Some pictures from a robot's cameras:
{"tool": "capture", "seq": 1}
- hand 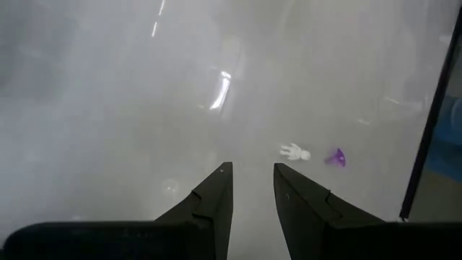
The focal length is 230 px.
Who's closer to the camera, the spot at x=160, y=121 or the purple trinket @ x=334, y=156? The spot at x=160, y=121
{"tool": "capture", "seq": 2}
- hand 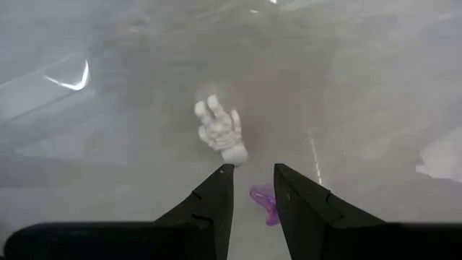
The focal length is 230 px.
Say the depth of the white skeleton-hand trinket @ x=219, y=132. 10.1 cm
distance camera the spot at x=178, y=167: 12.1 cm
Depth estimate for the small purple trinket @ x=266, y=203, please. 14.3 cm
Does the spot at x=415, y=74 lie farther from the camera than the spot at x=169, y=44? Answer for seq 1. Yes
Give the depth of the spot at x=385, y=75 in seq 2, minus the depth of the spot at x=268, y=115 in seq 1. -15.8 cm
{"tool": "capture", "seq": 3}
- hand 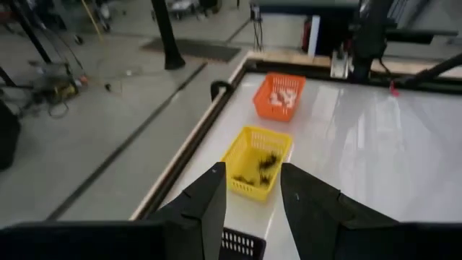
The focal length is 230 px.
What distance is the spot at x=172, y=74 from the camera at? 273.5 cm
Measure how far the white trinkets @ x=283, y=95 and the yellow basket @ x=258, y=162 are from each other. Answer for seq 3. 26.5 cm
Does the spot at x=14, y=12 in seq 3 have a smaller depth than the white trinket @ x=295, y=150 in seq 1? No
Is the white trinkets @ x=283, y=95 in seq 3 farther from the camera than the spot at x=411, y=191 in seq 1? Yes
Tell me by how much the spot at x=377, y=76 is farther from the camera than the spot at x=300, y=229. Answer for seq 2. 3.1 cm
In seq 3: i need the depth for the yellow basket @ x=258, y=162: 51.3 cm
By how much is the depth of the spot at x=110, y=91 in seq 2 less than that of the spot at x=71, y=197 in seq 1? 12.7 cm
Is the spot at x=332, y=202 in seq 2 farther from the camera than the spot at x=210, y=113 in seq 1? No
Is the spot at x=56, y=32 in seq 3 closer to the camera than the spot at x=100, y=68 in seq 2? No
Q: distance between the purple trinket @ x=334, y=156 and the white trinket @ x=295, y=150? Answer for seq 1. 5.4 cm
